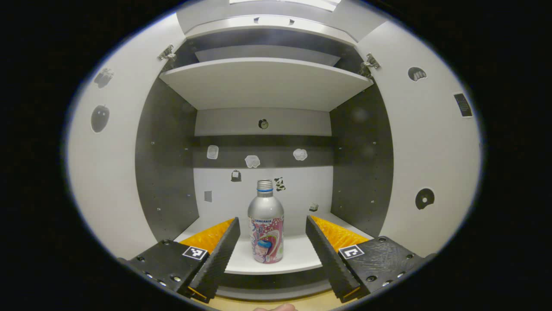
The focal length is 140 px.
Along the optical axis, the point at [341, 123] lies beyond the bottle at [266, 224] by 22 cm.
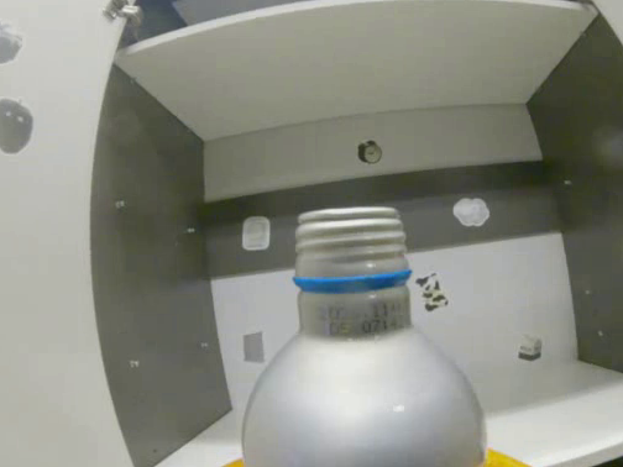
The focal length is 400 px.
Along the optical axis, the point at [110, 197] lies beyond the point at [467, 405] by 24 cm.
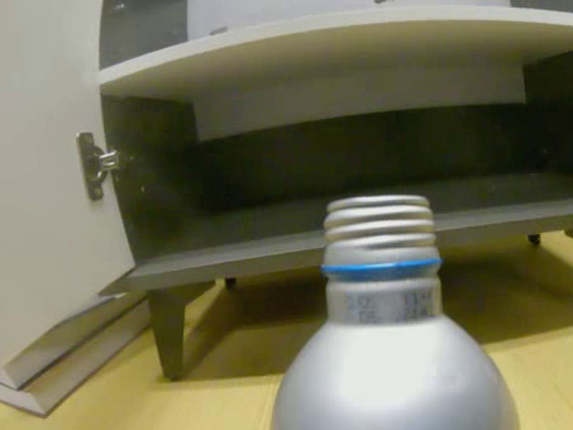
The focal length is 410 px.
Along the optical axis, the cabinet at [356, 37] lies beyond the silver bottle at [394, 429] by 24 cm.
